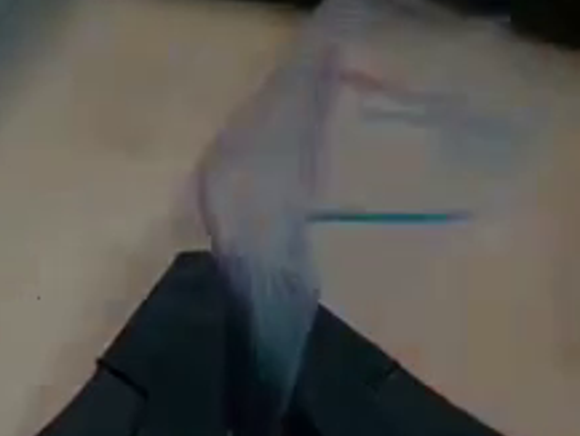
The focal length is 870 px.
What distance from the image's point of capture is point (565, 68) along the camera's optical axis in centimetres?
58.3

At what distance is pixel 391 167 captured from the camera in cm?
51.5

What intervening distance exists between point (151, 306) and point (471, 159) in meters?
0.455

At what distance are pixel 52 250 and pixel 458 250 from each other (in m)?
0.216

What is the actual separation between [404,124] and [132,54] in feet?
0.595

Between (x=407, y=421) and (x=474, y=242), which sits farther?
(x=474, y=242)

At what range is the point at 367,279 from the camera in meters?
0.464

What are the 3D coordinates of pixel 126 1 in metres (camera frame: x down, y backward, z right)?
(-0.155, -0.600, -0.116)

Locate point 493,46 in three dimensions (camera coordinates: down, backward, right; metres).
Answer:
(-0.114, -0.592, 0.130)

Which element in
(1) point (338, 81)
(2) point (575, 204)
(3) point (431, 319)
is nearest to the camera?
(3) point (431, 319)

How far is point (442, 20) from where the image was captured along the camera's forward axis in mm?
606

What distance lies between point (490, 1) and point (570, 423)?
0.305 metres

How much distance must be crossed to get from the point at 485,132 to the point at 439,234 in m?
0.087

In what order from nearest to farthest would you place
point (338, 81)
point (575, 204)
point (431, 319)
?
point (431, 319), point (575, 204), point (338, 81)

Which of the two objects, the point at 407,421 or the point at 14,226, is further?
the point at 14,226

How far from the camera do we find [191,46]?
1.875 ft

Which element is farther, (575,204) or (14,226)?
(575,204)

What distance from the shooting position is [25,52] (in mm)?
559

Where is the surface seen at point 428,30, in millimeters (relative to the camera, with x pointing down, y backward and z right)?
(-127, -599, 91)

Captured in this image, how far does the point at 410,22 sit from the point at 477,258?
0.197 meters

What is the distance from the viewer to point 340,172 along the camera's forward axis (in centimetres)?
51.1

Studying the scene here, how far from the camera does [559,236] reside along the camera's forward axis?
49.3 cm

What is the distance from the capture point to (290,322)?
0.085m
